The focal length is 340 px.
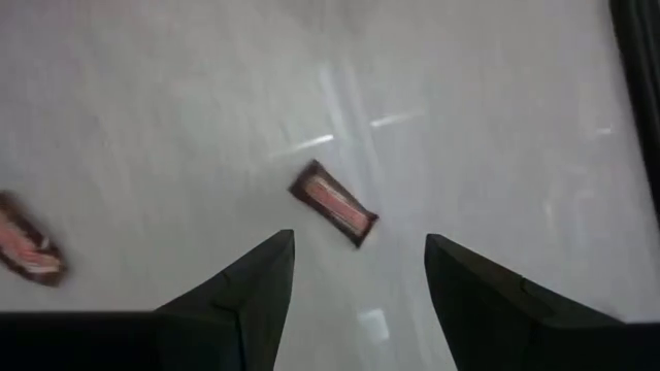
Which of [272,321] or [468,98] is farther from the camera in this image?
[468,98]

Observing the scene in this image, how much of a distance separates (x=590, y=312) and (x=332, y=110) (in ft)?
0.924

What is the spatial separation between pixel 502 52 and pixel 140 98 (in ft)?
1.168

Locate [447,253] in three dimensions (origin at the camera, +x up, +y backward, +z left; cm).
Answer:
(-1.8, -8.9, -3.1)

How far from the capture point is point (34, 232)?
0.894 feet

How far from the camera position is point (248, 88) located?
0.311 m

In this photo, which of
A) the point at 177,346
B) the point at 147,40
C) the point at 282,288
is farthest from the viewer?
the point at 147,40

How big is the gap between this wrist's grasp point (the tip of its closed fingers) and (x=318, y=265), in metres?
0.224

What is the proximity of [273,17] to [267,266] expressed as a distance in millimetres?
297

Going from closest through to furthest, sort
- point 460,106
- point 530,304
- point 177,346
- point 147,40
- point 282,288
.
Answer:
point 177,346 → point 530,304 → point 282,288 → point 147,40 → point 460,106

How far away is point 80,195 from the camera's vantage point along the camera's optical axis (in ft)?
0.965

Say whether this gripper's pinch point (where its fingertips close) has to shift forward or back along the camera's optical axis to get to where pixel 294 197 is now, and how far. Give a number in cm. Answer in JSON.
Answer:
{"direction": "forward", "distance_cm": 21.0}

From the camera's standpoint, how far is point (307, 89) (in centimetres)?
31.8

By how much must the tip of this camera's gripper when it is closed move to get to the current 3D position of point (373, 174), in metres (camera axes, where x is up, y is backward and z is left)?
(0.031, -0.219, -0.031)

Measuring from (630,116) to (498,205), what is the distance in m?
0.182

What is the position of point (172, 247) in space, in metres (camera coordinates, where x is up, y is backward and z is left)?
(-0.056, -0.306, 0.146)

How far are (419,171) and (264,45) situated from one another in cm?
19.2

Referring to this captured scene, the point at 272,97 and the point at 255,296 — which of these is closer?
the point at 255,296

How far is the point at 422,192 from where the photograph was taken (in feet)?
1.100

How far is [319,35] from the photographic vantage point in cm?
31.8

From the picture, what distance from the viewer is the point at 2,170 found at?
285mm

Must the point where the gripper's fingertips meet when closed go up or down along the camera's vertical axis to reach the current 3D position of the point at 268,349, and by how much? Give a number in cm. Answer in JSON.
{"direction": "down", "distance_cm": 2.1}

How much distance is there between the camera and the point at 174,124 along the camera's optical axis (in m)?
0.304

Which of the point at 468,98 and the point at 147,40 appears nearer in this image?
the point at 147,40

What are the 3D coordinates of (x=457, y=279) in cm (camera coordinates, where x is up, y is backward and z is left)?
(-2.3, -8.4, -3.2)

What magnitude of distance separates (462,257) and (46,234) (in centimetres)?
34.4

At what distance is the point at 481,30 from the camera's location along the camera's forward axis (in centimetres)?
33.8
